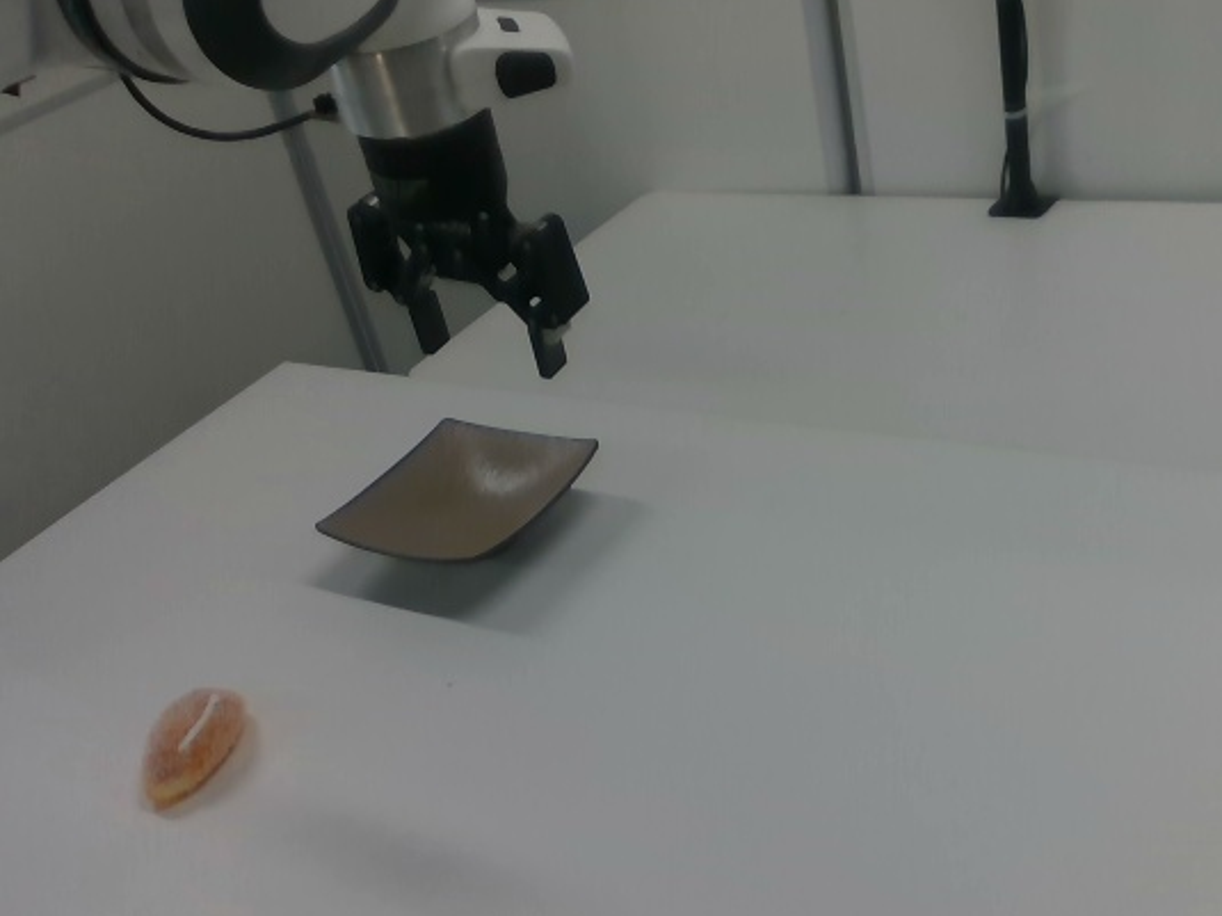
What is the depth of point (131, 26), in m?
0.635
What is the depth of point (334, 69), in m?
0.721
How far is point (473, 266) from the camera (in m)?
0.804
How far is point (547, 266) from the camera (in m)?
0.787
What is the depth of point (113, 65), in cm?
68.2
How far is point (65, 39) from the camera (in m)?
0.669
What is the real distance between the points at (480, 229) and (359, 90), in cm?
10.5
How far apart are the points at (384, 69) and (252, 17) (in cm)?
10.3
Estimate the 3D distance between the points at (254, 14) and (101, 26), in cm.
9.1
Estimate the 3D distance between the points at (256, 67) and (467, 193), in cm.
15.8
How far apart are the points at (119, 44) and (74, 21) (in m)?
0.028
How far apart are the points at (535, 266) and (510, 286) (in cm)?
3.0
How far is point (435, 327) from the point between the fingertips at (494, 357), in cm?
4.5
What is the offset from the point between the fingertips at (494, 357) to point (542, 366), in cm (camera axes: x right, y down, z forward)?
3.5, 0.9, -3.3
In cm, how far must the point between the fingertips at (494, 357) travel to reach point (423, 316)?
5.1
